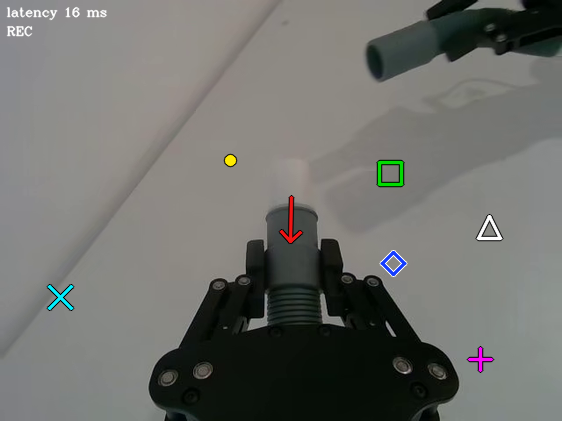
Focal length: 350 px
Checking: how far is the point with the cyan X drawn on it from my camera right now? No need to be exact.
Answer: 321 mm.
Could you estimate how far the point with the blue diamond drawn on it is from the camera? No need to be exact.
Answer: 255 mm.
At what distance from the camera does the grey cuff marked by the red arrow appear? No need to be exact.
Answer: 161 mm.
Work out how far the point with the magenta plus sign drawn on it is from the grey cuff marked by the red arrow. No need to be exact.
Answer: 149 mm.
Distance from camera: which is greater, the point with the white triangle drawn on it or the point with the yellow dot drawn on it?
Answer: The point with the yellow dot drawn on it.
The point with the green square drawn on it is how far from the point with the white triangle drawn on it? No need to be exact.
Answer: 89 mm.
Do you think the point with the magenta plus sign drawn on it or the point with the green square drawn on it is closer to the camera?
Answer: The point with the magenta plus sign drawn on it.
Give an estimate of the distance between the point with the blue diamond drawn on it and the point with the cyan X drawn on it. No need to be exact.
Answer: 301 mm.
